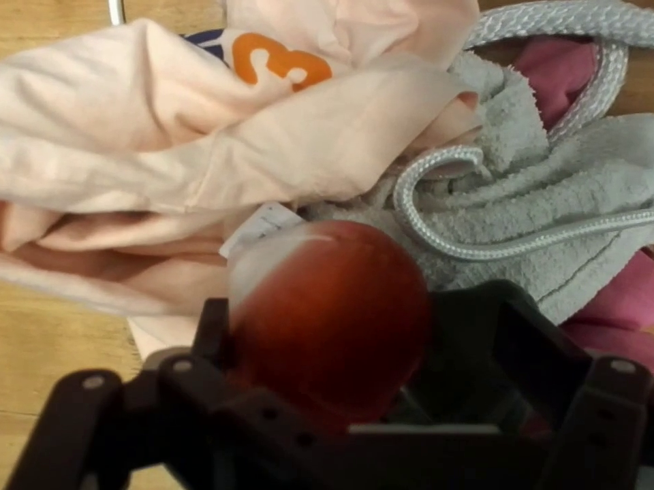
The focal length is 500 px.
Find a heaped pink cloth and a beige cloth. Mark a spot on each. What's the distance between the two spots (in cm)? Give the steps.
Heaped pink cloth: at (554, 62), depth ≈ 21.2 cm
Beige cloth: at (73, 171), depth ≈ 13.4 cm
Gap in the image plane ≈ 18.3 cm
Depth gap = 21.2 - 13.4 = 7.8 cm
Distance = √(gap in the image plane² + depth gap²) = √(18.3² + 7.8²) = 19.9 cm
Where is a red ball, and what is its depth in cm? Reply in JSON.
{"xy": [330, 318], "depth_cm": 14.1}
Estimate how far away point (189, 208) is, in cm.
15.4
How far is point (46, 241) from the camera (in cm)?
15.8
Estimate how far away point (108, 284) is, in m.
0.168
